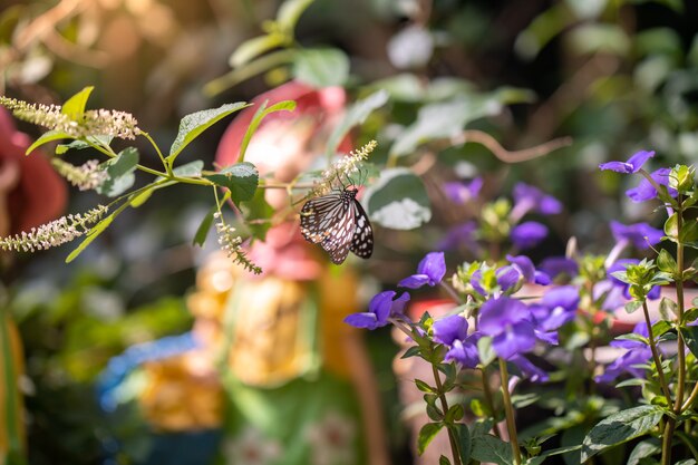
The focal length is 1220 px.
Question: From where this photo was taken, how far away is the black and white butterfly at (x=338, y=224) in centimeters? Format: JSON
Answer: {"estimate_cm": 88.0}

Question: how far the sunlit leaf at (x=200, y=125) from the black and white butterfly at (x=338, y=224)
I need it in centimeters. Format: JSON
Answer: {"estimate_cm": 12.7}

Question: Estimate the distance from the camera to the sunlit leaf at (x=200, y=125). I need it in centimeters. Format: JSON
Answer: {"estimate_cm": 82.3}

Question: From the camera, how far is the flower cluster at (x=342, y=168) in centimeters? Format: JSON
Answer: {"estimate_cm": 84.4}

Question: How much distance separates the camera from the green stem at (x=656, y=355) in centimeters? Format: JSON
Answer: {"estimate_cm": 82.7}

